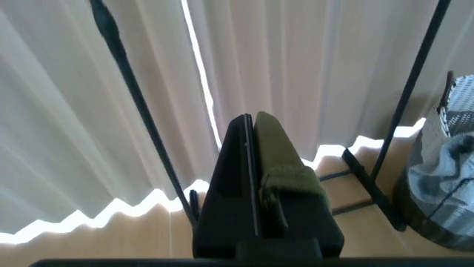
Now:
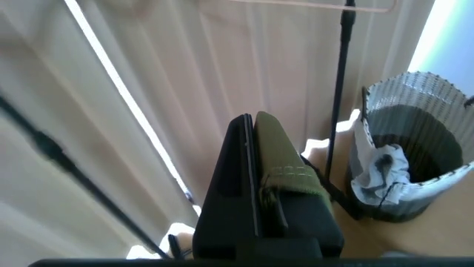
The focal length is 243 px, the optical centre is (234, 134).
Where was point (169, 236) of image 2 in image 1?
[191, 191]
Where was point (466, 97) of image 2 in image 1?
out of view
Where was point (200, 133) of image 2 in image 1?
[249, 86]
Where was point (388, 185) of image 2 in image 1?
[462, 177]
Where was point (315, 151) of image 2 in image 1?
[363, 149]
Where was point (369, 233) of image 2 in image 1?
[410, 249]
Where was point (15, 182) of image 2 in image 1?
[72, 77]
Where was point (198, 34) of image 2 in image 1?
out of view
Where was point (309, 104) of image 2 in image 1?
[374, 90]
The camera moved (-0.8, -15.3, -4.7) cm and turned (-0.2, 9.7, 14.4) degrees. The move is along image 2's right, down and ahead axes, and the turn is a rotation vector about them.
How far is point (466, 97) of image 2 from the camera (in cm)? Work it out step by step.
In image 1: out of view, so can't triangulate
Estimated depth ≈ 76.8 cm
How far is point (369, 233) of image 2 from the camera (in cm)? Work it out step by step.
In image 1: (410, 249)
Lens distortion: small
With the camera's turn undone = (410, 249) rotated by (0.2, -9.7, -14.4) degrees = (373, 198)
Parallax in y = 198 - 233 = -35 px
Pixels from centre = 198 - 134 = 64 px
Depth = (focal length × move down - pixels from centre × move ahead) / parallax = (243 × (-15.3) - 64 × (-4.7)) / (-35) = (-3717.9 - (-300.8)) / (-35) = -3417.1 / (-35) = 97.6 cm
